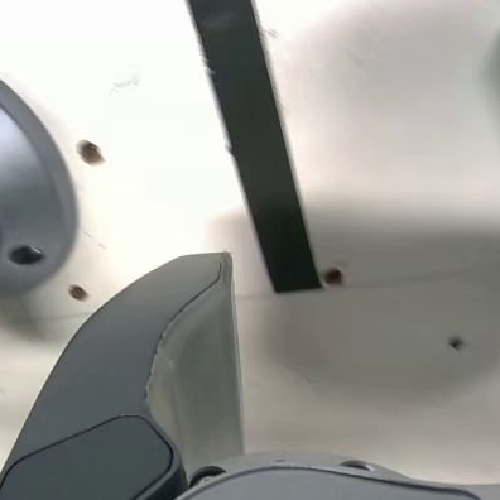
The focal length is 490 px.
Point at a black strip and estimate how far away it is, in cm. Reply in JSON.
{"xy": [225, 22], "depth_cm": 14.7}
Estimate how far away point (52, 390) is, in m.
0.081
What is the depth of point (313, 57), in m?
0.149
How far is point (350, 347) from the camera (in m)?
0.214
